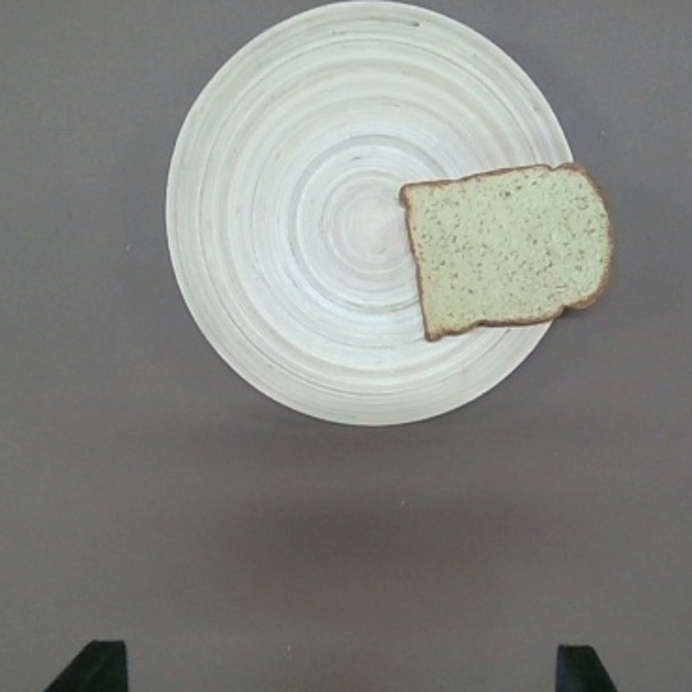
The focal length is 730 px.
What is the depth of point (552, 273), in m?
0.508
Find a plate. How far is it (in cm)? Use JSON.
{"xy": [361, 98], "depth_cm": 52.1}
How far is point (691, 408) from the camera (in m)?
0.582
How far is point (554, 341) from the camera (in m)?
0.573
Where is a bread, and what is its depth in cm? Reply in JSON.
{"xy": [511, 245], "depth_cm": 51.2}
